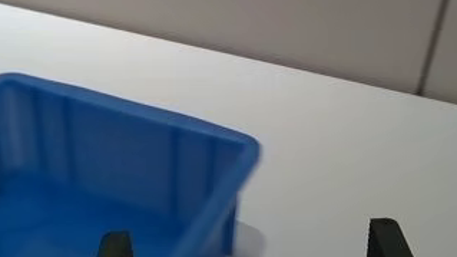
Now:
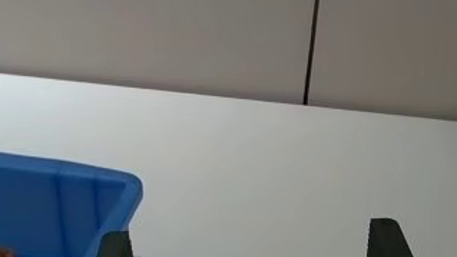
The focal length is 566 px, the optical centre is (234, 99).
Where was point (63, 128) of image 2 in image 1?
[175, 88]
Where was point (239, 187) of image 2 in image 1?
[348, 169]
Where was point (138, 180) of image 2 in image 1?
[257, 143]
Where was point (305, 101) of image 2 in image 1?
[420, 91]
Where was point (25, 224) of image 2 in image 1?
[137, 173]
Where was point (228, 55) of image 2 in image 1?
[346, 34]
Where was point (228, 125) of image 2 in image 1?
[339, 106]
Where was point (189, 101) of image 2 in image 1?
[300, 77]
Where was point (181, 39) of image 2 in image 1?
[299, 13]
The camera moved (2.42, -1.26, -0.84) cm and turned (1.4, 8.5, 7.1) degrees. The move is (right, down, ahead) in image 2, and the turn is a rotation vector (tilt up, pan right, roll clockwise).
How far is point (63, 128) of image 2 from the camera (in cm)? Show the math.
Same point in image 1: (175, 88)
Lens distortion: small
With the camera's turn undone = (175, 88) rotated by (-1.4, -8.5, -7.1) degrees = (88, 115)
Disparity in x = 88 - 63 = 25 px
Pixels from centre = 88 - 234 = -146 px
Depth = (focal length * move right - pixels from centre * move ahead) / disparity = (566 * 2.42 - (-146) * (-0.84)) / 25 = (1369.72 - 122.64) / 25 = 1247.08 / 25 = 49.9 cm
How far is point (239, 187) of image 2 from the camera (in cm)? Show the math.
Same point in image 1: (348, 169)
Lens distortion: small
With the camera's turn undone = (348, 169) rotated by (-1.4, -8.5, -7.1) degrees = (271, 172)
Disparity in x = 271 - 239 = 32 px
Pixels from centre = 271 - 234 = 37 px
Depth = (focal length * move right - pixels from centre * move ahead) / disparity = (566 * 2.42 - 37 * (-0.84)) / 32 = (1369.72 - (-31.08)) / 32 = 1400.8 / 32 = 43.8 cm
